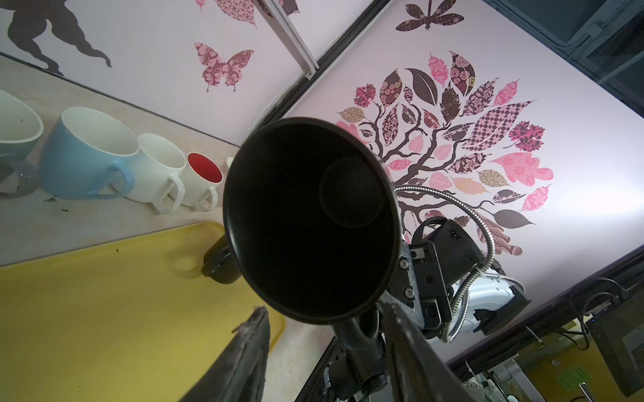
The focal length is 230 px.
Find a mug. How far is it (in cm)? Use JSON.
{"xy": [90, 149], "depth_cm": 28.0}
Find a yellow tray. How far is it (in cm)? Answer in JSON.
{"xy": [117, 324], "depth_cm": 27.1}
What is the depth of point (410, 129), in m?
0.775
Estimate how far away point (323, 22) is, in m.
0.795
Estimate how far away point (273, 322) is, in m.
0.463
